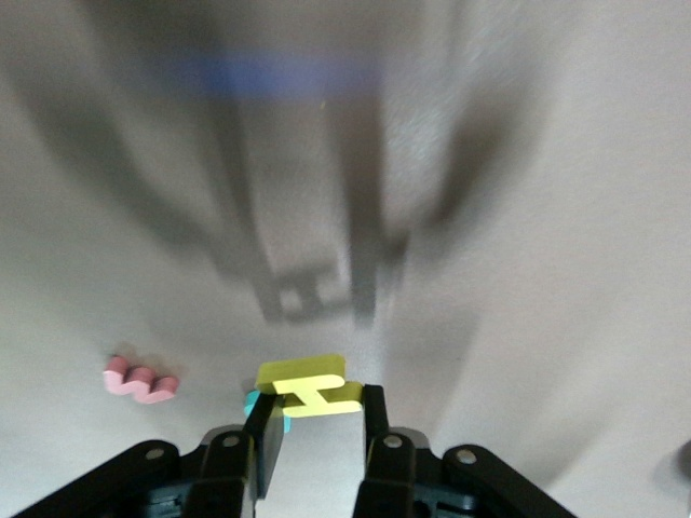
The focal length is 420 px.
<question>Work out how far the yellow letter near (311, 391) is from the camera's viewpoint. Answer in m.</question>
<answer>0.141</answer>
<question>Measure how far point (552, 488) and the yellow letter near (311, 391) are from each other. Answer in m.</question>
<answer>0.257</answer>
<question>Estimate the distance between the camera and point (375, 383). Answer in m.</question>
<answer>0.210</answer>
<question>Is point (510, 315) set back farther from the camera than point (586, 442)?</question>
<answer>no</answer>
